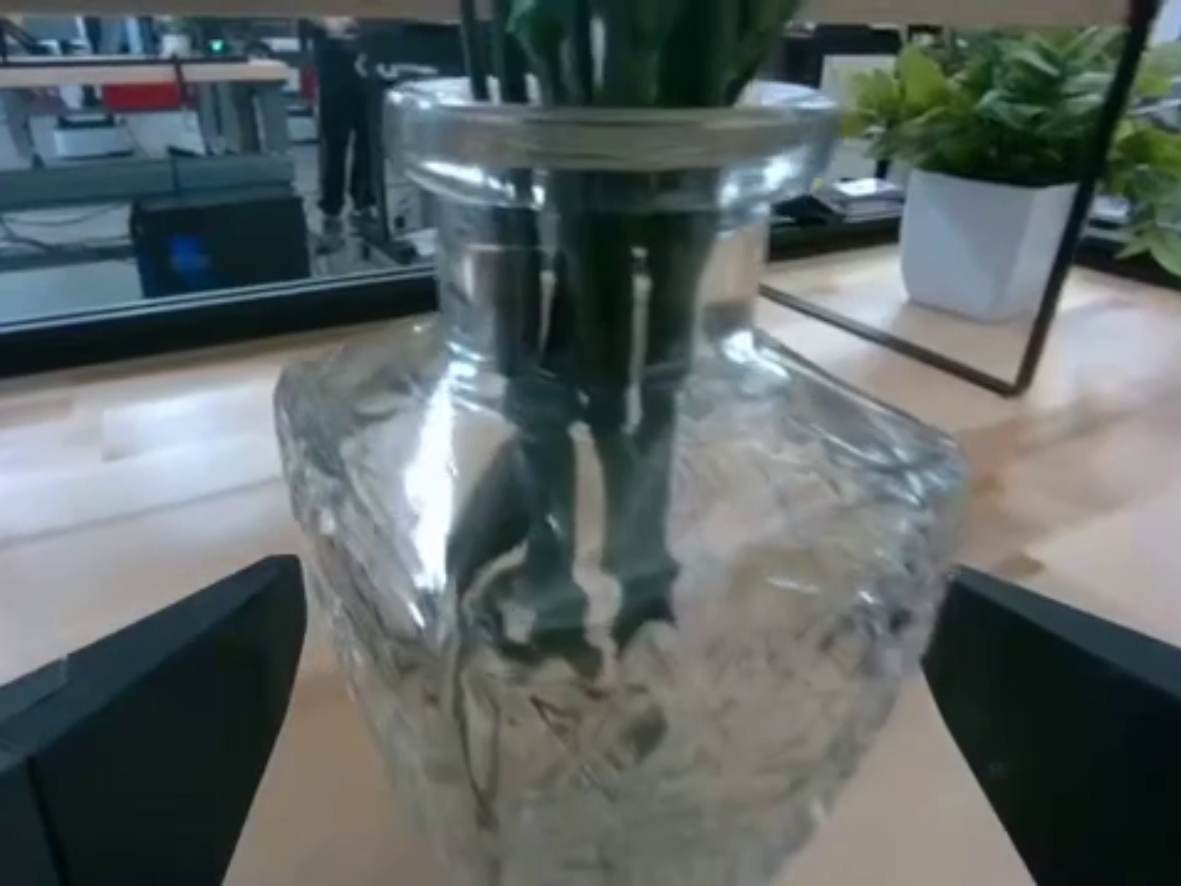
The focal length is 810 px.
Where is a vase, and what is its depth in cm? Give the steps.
Position in the image: (981, 226)
Edge pixels: (979, 321), (991, 183)
Apparent span = √((991 − 979)² + (321 − 183)²) = 139 px
Real span ≈ 6.7 cm
Depth = focal length × real span / apparent span = 810 × 6.7 / 139 = 39.0 cm
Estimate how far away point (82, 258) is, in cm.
264.0
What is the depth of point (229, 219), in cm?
241.3
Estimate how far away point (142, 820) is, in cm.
7.0
